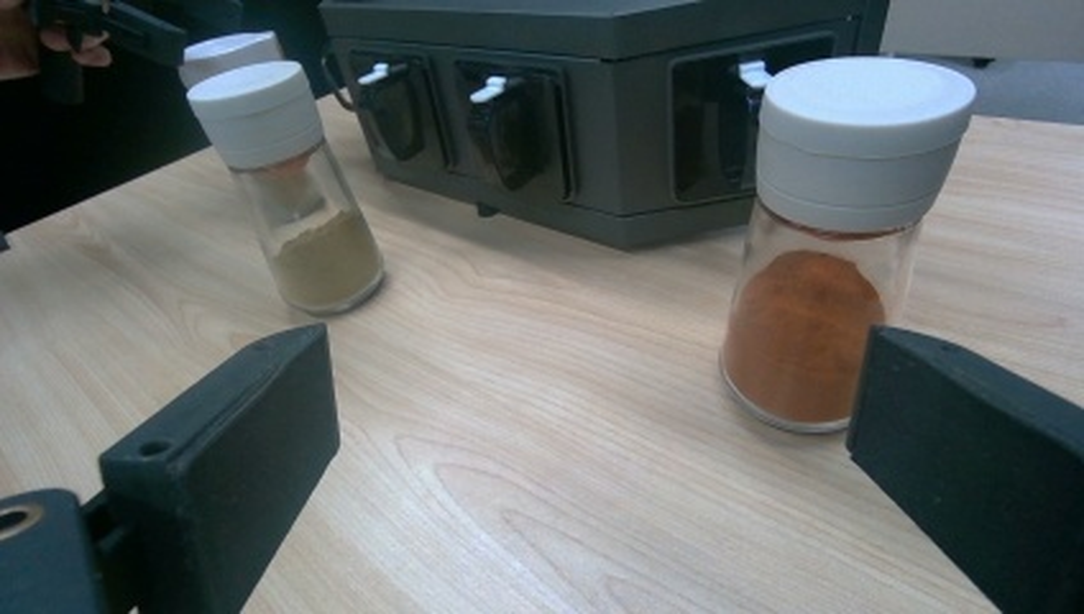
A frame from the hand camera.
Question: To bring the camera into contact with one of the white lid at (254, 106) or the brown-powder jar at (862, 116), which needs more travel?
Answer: The white lid

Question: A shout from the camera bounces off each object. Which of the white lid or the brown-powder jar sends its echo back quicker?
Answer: The brown-powder jar

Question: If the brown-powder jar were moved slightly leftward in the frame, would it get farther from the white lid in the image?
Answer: No

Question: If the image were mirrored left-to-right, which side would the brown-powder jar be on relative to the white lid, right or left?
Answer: Left

